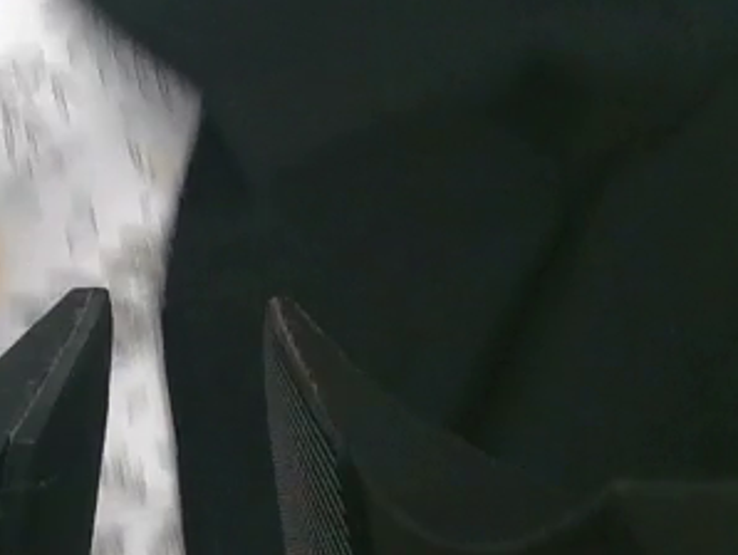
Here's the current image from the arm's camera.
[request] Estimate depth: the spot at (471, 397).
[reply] ~23.7 centimetres
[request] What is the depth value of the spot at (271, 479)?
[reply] ~22.9 centimetres
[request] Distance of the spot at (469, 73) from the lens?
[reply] ~21.9 centimetres
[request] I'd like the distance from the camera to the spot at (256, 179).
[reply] ~21.7 centimetres
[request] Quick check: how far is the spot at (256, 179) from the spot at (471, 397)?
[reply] ~7.2 centimetres
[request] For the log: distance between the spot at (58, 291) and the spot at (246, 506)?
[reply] ~6.6 centimetres
